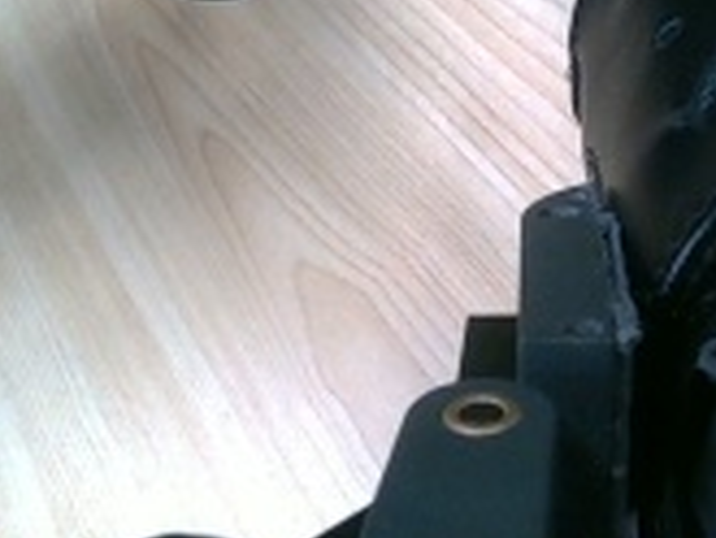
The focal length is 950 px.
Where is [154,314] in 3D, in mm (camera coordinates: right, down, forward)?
(-54, 12, 281)

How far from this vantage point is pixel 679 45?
0.106 metres

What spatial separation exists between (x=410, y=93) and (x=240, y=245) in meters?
0.063

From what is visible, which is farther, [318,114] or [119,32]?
[119,32]

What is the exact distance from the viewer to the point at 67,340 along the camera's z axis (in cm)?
30.2

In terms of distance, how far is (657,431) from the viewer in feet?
0.278

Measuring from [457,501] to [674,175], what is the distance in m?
0.045

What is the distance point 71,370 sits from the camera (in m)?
0.297

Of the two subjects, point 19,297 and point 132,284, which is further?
point 19,297

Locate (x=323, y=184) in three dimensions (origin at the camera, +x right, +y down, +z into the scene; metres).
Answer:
(-0.008, -0.022, 0.252)

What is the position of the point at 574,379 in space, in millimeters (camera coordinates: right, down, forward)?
(18, 9, 77)

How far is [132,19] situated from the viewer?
0.320m

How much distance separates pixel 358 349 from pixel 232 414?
41 mm

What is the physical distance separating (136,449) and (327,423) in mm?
65

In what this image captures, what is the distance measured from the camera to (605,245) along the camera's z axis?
0.302 ft

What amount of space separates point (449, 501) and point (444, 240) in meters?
0.163

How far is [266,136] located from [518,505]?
21.7 centimetres

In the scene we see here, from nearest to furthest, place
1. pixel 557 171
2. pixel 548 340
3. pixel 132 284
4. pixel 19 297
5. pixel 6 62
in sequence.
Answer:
pixel 548 340 → pixel 557 171 → pixel 132 284 → pixel 19 297 → pixel 6 62

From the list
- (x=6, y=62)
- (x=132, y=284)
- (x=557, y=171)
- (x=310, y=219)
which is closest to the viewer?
(x=557, y=171)

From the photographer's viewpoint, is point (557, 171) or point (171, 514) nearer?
point (557, 171)

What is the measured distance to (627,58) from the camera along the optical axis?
0.120m

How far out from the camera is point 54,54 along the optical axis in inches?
13.49

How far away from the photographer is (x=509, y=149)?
218mm
